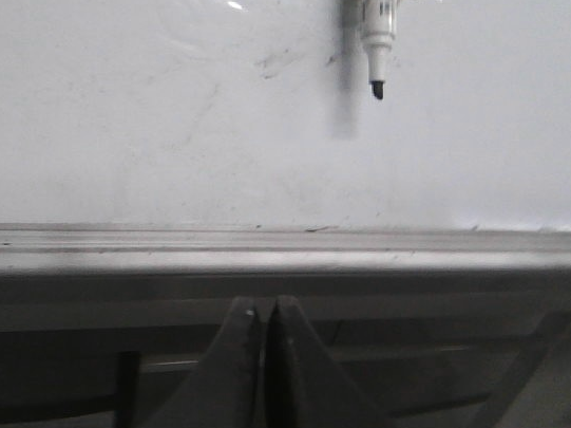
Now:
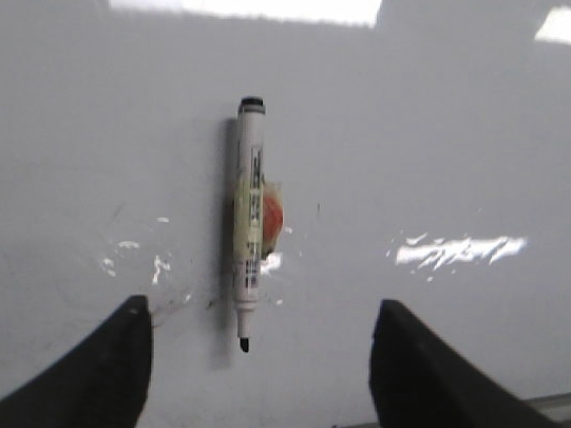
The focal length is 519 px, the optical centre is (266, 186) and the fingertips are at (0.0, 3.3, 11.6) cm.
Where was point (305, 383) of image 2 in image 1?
[441, 168]
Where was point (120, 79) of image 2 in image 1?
out of view
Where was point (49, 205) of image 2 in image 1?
out of view
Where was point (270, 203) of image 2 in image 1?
out of view
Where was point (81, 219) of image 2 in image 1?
out of view
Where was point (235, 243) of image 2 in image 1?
out of view
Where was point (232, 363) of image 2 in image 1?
[357, 132]
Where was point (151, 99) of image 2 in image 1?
out of view
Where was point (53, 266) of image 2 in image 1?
out of view
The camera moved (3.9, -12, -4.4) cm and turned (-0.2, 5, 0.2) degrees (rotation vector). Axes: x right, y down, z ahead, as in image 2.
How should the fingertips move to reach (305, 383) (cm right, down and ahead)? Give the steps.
In image 1: (441, 168)
Lens distortion: small
Without the rotation = (441, 168) rotated by (0.2, -5, -0.2) degrees = (392, 166)
Shift in y = 166 − 383 = -217 px
Pixels from centre = 166 − 186 = -20 px
Depth = (focal length × move down − pixels from centre × move ahead) / shift = (519 × (-12) − (-20) × (-4.4)) / (-217) = (-6228 − 88) / (-217) = -6316 / (-217) = 29.1 cm
Right of the camera = (x − centre x) × depth / focal length = (305 − 266) × 29.1 / 519 = 2.2 cm
Down from the camera = (y − centre y) × depth / focal length = (383 − 186) × 29.1 / 519 = 11.0 cm
Offset = (right, down, depth) − fingertips = (2.2, 11.0, 29.1) − (0.0, 3.3, 11.6) = (2.2, 7.7, 17.5) cm
Between the fingers? no
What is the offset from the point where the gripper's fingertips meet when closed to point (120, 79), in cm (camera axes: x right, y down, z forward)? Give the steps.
In image 1: out of view, so can't triangulate
Depth ≈ 27.1 cm
Right of the camera = (x − centre x) × depth / focal length = (120 − 266) × 27.1 / 519 = -7.6 cm
Down from the camera = (y − centre y) × depth / focal length = (79 − 186) × 27.1 / 519 = -5.6 cm
Offset = (right, down, depth) − fingertips = (-7.6, -5.6, 27.1) − (0.0, 3.3, 11.6) = (-7.6, -8.9, 15.5) cm
Between the fingers? no
